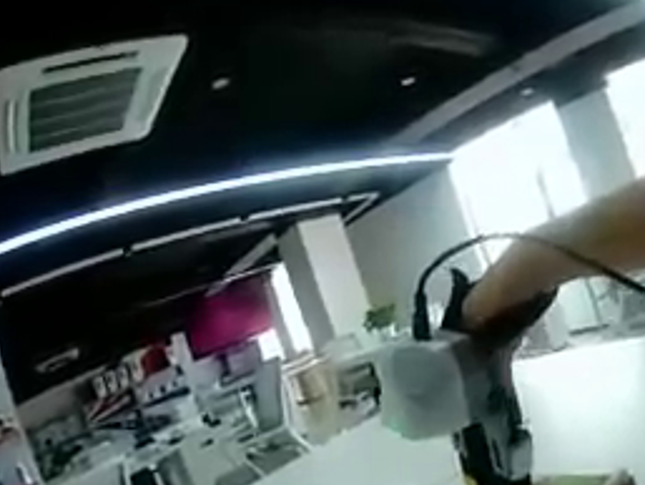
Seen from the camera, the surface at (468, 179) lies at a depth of 5.1 m.
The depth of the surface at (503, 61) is 3.8 m.
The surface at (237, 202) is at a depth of 5.0 m.
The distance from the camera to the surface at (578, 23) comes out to 3.4 m.
